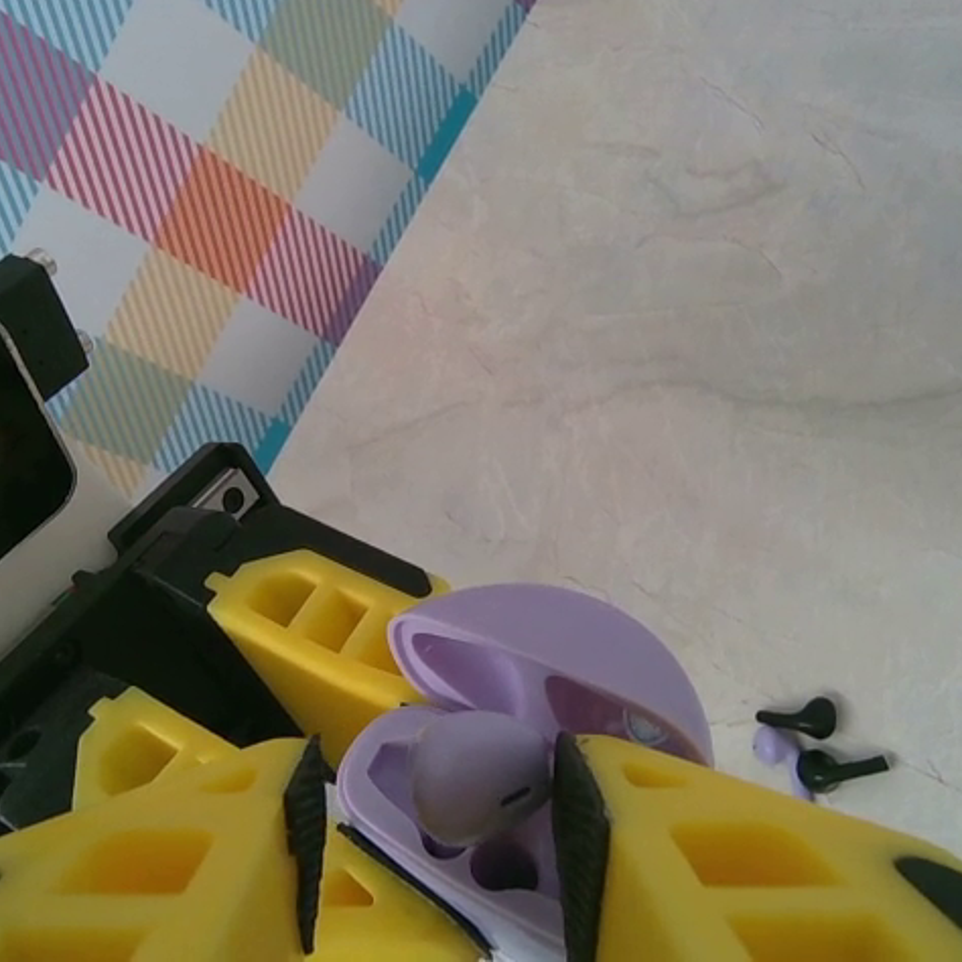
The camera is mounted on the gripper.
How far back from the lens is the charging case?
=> Approximately 9.8 cm.
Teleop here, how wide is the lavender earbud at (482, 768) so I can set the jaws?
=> Close to 1.6 cm.
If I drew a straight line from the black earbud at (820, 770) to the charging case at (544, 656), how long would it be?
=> Approximately 26.6 cm.
